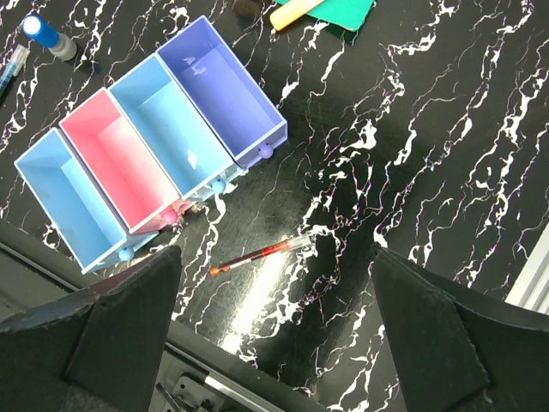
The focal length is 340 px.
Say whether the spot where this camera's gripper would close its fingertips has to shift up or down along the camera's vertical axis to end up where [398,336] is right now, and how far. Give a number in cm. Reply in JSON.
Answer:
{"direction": "down", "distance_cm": 2.5}

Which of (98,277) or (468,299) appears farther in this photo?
(98,277)

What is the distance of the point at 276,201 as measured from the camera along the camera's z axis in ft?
1.507

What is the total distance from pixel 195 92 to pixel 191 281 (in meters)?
0.262

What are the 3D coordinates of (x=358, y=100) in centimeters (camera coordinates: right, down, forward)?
(10.8, -14.7, 45.3)

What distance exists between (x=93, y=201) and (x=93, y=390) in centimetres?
44.7

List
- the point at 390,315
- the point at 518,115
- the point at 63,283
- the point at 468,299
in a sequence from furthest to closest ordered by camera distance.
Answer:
the point at 63,283 > the point at 518,115 > the point at 390,315 > the point at 468,299

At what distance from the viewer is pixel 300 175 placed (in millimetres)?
457

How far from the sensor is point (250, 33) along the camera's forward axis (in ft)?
1.526

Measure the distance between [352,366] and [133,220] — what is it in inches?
13.50

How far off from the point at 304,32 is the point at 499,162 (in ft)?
1.029

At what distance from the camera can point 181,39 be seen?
16.00 inches

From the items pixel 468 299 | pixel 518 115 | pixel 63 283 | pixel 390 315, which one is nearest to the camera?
pixel 468 299

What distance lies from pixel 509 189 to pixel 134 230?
47.7 cm

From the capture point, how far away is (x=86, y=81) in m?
0.483

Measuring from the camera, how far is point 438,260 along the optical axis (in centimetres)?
44.2

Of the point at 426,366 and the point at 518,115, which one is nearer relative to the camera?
the point at 426,366

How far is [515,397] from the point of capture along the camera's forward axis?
0.208 ft

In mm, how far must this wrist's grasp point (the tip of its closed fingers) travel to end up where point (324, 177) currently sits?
319

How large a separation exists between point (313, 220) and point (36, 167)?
37.2 centimetres

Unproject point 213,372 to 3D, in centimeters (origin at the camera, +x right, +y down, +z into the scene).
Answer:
(-9.0, 22.8, 46.6)

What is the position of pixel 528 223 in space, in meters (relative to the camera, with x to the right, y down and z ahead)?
(0.328, 0.018, 0.434)

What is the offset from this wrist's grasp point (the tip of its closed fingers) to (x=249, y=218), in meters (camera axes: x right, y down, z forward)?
(-0.038, -0.007, 0.313)

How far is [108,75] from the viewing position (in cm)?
48.0

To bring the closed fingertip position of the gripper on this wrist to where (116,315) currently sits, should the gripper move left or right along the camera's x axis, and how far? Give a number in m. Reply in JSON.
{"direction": "left", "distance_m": 0.042}

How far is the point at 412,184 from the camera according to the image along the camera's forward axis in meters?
0.446

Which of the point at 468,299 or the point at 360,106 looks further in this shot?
the point at 360,106
